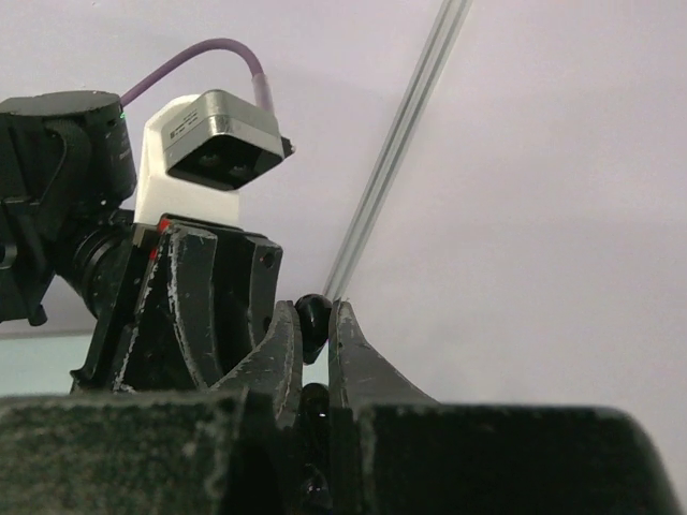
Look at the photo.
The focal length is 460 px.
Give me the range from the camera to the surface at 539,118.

63.2 centimetres

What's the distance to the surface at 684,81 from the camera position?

50.6 centimetres

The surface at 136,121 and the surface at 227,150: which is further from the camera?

the surface at 136,121

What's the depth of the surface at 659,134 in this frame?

52.2 centimetres

